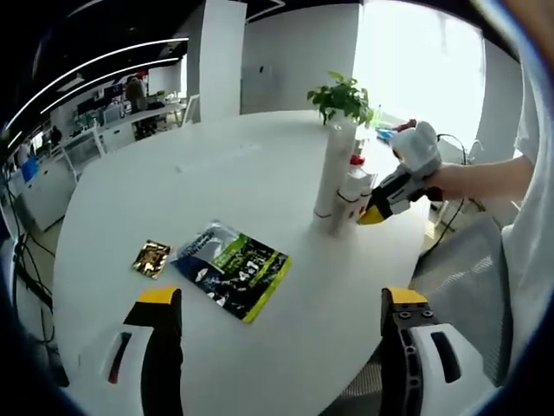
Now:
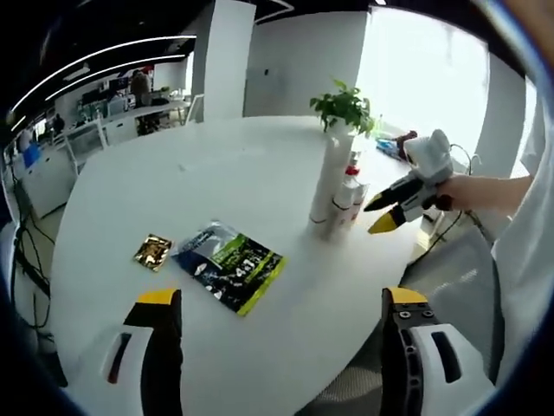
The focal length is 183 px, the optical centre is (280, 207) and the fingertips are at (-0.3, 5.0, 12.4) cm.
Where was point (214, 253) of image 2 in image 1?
[215, 257]
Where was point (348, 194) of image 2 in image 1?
[354, 185]
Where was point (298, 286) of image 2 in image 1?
[306, 287]
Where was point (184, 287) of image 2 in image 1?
[185, 291]
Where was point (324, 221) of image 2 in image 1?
[329, 215]
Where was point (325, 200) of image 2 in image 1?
[330, 193]
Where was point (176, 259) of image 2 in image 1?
[175, 265]
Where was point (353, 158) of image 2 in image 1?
[358, 146]
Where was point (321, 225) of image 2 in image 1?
[327, 220]
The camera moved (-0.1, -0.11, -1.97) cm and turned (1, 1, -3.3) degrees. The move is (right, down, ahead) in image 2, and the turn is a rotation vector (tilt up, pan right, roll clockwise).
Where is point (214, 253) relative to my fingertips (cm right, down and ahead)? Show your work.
In image 1: (215, 257)
Lens distortion: small
Without the rotation = (215, 257) rotated by (-1, -1, 3.3) degrees = (208, 257)
Parallax in x = 208 − 214 = -6 px, too small to triangulate
Estimated depth ≈ 27.4 cm
Right of the camera ≈ -10.6 cm
Down from the camera ≈ 7.4 cm
From the fingertips = (right, down, depth) − fingertips = (-10.6, 7.4, 27.4) − (-0.3, 5.0, 12.4) = (-10.3, 2.4, 15.0) cm
Would closing now pinch that exact spot? no
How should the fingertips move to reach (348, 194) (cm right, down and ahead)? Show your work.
In image 1: (354, 185)
Lens distortion: small
Without the rotation = (354, 185) rotated by (-1, -1, 3.3) degrees = (351, 193)
Parallax in x = 351 − 348 = 3 px, too small to triangulate
Estimated depth ≈ 26.8 cm
Right of the camera ≈ 10.4 cm
Down from the camera ≈ -2.0 cm
From the fingertips = (right, down, depth) − fingertips = (10.4, -2.0, 26.8) − (-0.3, 5.0, 12.4) = (10.7, -7.0, 14.4) cm
Would closing now pinch that exact spot? no
